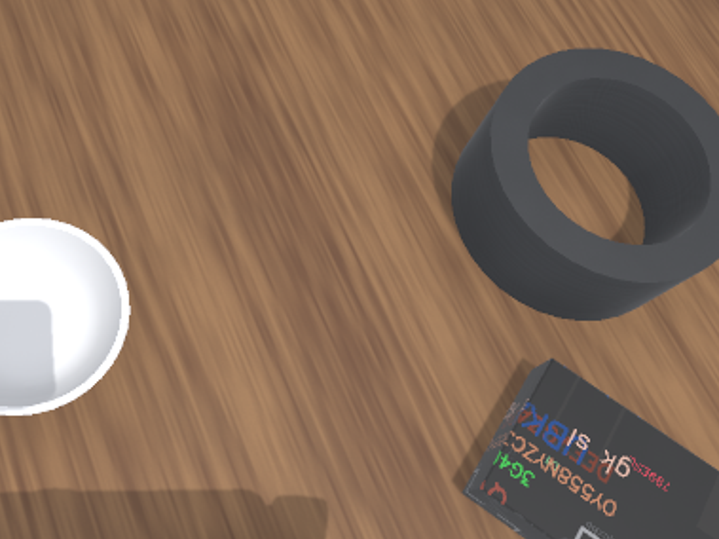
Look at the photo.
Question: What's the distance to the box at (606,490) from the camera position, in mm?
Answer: It's 300 millimeters away.

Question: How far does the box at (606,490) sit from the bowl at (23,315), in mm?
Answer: Straight line: 230 millimeters.

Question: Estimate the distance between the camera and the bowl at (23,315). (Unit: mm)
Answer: It's 291 millimeters away.

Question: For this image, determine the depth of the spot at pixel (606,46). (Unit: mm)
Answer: The depth is 409 millimeters.

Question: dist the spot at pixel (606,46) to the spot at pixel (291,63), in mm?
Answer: That's roughly 164 millimeters.

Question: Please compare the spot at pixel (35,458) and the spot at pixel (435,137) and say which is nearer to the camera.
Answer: The spot at pixel (35,458) is nearer the lens.

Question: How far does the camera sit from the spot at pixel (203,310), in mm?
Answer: 312 millimeters or so.

